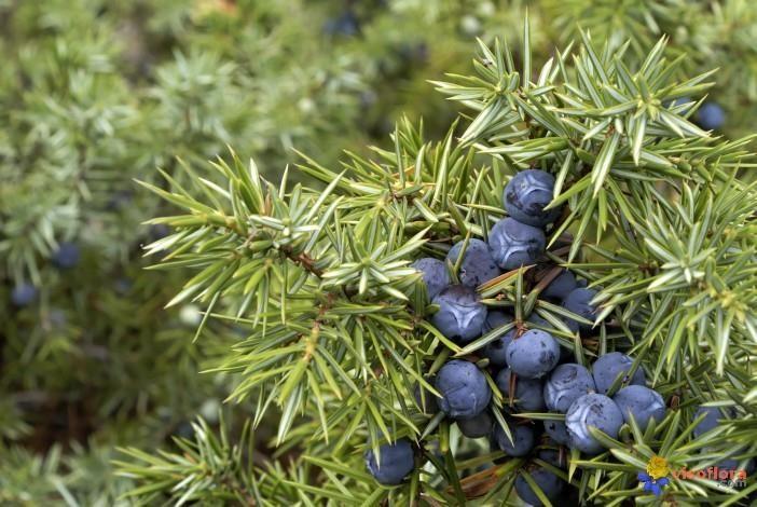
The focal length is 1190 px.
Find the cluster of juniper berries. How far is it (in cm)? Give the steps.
Pixel: (521, 354)
Edge pixels: (508, 182), (540, 503)
Size in pixels = sqrt((540 - 508)^2 + (503 - 182)^2) = 323 px
True size ≈ 4.4 cm
Depth = focal length * true size / size in pixels = 1190 * 4.4 / 323 = 16.2 cm
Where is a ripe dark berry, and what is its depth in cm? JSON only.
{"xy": [459, 313], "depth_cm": 16.2}
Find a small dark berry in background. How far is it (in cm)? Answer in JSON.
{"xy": [391, 462], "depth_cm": 17.0}
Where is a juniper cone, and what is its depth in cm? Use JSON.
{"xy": [531, 197], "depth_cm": 16.2}
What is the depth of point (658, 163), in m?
0.158
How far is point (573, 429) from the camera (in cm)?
15.8
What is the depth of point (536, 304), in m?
0.167
